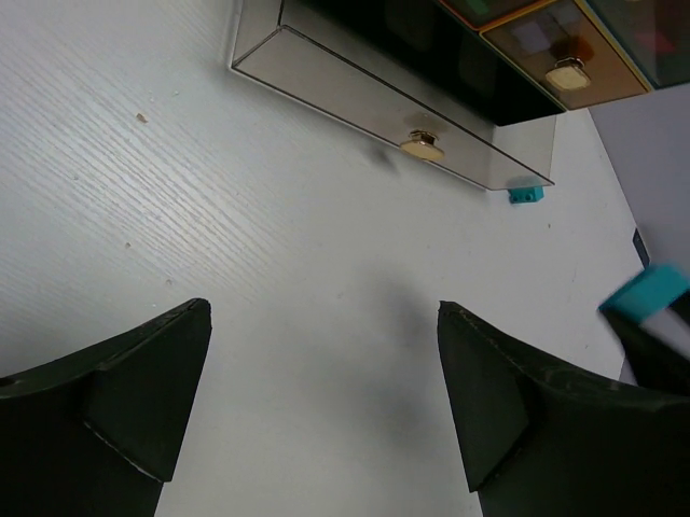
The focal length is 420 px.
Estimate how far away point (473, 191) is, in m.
0.476
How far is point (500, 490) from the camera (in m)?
0.091
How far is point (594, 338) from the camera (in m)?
0.696
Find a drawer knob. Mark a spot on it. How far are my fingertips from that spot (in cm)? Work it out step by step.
Where the fingertips would meet: pixel (321, 310), depth ≈ 14.9 cm
Drawer knob: pixel (421, 145), depth ≈ 34.7 cm
Forward = object depth - fingertip depth = 34.7 - 14.9 = 19.8 cm
Right of the fingertips ≈ 7.4 cm
Down from the fingertips ≈ -11.3 cm
Total distance = √(forward² + right² + down²) = √(19.8² + 7.4² + (-11.3)²) = 24.0 cm
